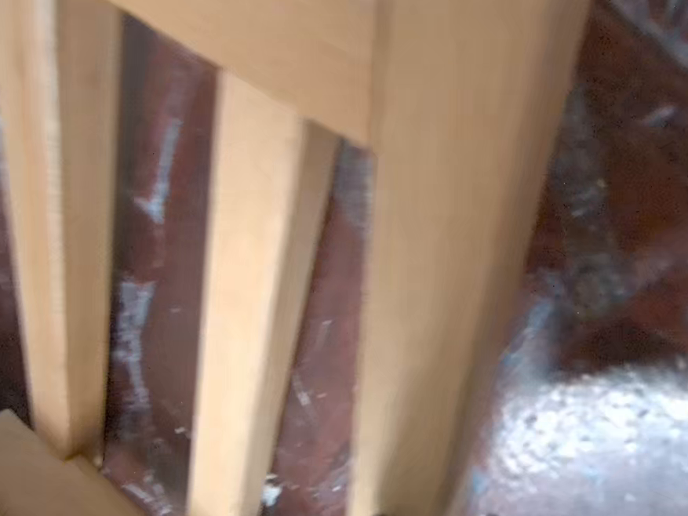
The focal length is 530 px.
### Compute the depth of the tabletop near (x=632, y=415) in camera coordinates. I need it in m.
about 0.095 metres

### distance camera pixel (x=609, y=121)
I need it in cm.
about 7.7 centimetres

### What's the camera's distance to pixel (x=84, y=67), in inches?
about 4.4 inches

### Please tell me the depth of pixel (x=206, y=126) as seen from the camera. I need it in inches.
about 5.1 inches

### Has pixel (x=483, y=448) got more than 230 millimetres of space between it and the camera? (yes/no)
no

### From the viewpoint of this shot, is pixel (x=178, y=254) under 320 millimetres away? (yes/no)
yes

